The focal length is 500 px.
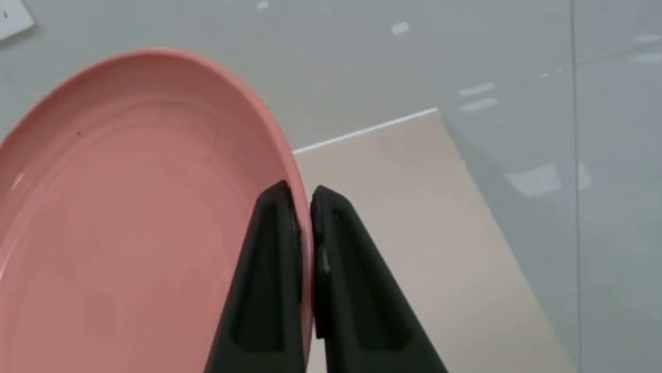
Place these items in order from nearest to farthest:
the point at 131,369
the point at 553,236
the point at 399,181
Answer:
the point at 131,369
the point at 399,181
the point at 553,236

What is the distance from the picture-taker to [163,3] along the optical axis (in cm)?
51.9

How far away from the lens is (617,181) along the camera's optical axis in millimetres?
671

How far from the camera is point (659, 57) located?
582mm

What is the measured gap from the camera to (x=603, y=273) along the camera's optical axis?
2.476 feet

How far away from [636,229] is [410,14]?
43.9 cm

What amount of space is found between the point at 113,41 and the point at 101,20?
25 millimetres

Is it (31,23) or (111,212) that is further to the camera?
(31,23)

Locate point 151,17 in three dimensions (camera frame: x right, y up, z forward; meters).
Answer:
(-0.196, 0.183, 0.525)

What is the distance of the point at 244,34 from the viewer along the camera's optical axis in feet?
1.773

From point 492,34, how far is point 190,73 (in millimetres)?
482

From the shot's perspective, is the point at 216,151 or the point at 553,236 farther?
the point at 553,236

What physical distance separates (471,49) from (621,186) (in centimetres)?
28.4

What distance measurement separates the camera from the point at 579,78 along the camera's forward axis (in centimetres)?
59.0

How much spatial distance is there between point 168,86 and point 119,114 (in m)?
0.024

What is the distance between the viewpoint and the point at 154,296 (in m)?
0.134

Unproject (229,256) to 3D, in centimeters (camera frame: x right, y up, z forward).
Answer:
(-2.7, -1.9, 12.7)

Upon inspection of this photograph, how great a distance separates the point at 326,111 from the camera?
1.939 ft

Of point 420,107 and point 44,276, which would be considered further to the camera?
point 420,107

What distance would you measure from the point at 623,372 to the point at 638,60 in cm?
56.2

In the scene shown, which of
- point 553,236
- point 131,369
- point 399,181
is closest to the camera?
point 131,369

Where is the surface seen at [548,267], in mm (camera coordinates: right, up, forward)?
(304, -116, 739)

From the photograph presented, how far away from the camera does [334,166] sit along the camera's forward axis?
0.543 meters
